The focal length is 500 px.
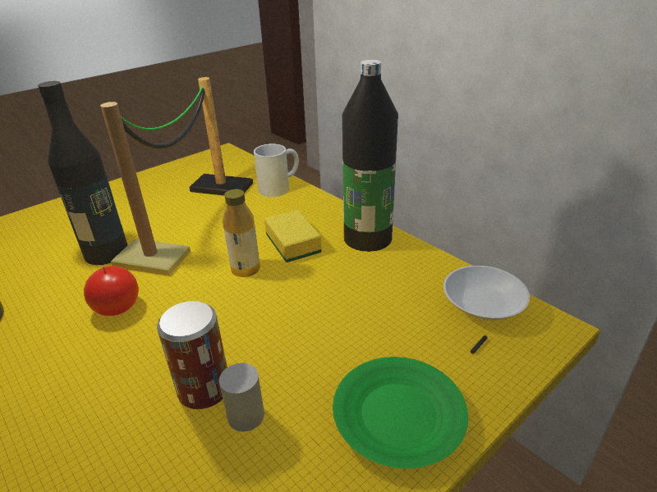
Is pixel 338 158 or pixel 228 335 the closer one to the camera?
pixel 228 335

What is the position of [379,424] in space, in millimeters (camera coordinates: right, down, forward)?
(58, 206, 573)

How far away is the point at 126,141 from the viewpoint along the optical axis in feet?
2.442

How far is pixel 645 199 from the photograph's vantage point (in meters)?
0.884

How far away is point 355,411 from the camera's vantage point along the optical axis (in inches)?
23.00

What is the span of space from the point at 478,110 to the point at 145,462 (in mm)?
912

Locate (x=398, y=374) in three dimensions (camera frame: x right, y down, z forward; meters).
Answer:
(0.089, 0.162, 0.627)

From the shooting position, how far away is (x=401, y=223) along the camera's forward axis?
1400mm

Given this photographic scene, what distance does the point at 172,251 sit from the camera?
0.863m

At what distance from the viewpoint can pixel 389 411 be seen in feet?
1.927

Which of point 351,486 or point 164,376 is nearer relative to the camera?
point 351,486

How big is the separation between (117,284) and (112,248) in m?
0.165

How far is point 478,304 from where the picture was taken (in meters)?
0.740

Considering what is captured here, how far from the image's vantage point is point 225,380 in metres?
0.553

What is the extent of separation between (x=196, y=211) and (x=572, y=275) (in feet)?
2.620

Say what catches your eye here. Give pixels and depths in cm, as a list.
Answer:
- can (193, 353): 54.6 cm
- sponge (292, 235): 85.5 cm
- mug (273, 169): 101.6 cm
- bottle (369, 161): 77.6 cm

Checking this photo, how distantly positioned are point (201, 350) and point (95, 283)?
25.9cm

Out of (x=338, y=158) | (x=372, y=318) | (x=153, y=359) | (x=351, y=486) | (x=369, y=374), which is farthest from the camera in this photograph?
(x=338, y=158)
